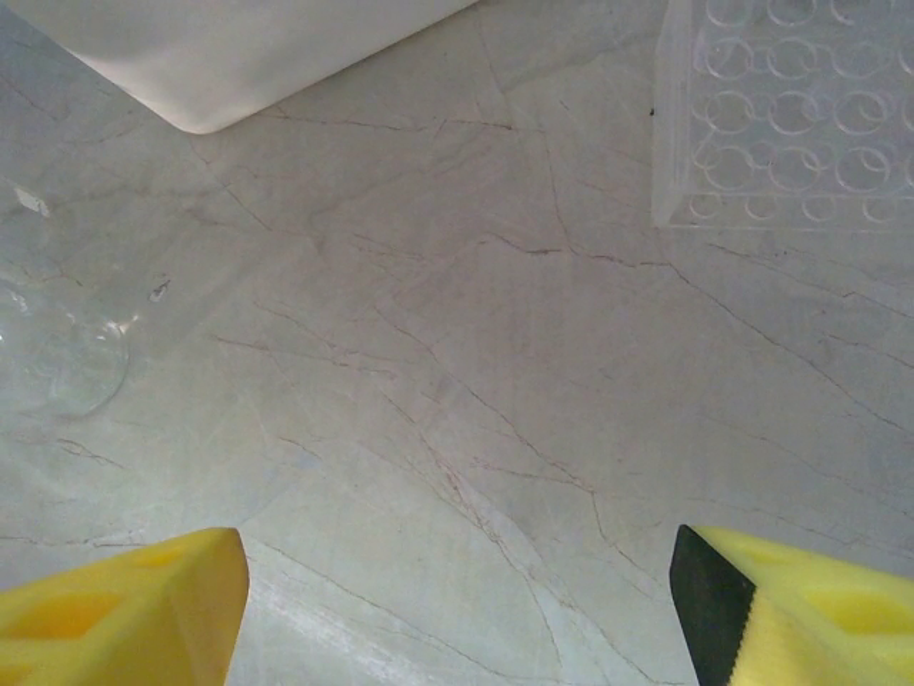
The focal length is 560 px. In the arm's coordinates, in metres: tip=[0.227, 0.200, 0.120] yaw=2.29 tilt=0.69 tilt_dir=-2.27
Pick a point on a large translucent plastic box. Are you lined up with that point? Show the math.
Large translucent plastic box: at (786, 96)
Spot straight below the gripper: (496, 510)
Gap right in the image ~ 0.099 m
Gap up in the image ~ 0.130 m
Image right, in the arm's axes = (cos(yaw), sin(yaw)) = (cos(2.29), sin(2.29)) = (-0.659, 0.752)
Image up, in the arm's axes = (-sin(yaw), cos(yaw)) = (-0.752, -0.659)
Move = gap right * image right + gap up * image up = 0.099 * (-0.659, 0.752) + 0.130 * (-0.752, -0.659) = (-0.163, -0.011) m
Target = tip + move = (0.227, 0.200) + (-0.163, -0.011) = (0.064, 0.189) m
Distance to move = sqrt((-0.163)**2 + (-0.011)**2) = 0.163 m
Lined up (within 0.02 m)? 0.163 >= 0.02, so no
